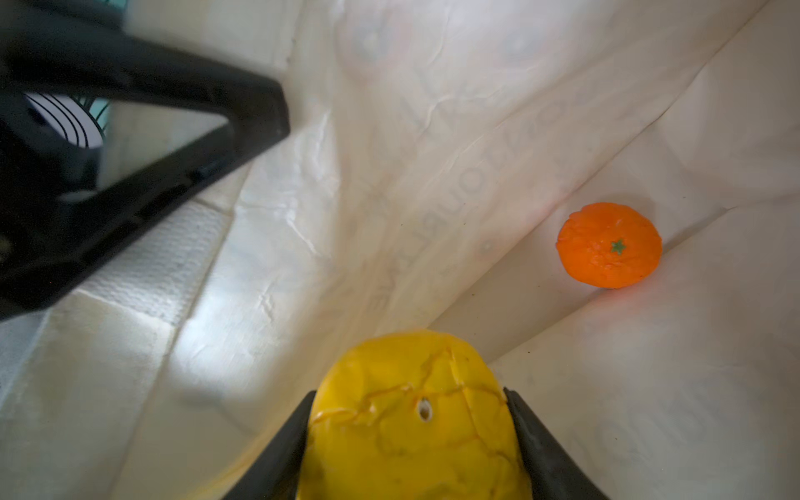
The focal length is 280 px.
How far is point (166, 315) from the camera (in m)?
0.092
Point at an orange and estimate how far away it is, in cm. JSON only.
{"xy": [609, 240], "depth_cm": 21.6}
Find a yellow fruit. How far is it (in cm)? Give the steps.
Position in the image: (412, 433)
Endpoints: (310, 415), (510, 415)
Apparent size = 510 - 310 = 200 px
Actual size: about 4.9 cm
Distance from the camera = focal length * actual size / apparent size = 280 * 4.9 / 200 = 6.9 cm
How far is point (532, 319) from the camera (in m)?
0.280
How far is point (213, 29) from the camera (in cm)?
6.9
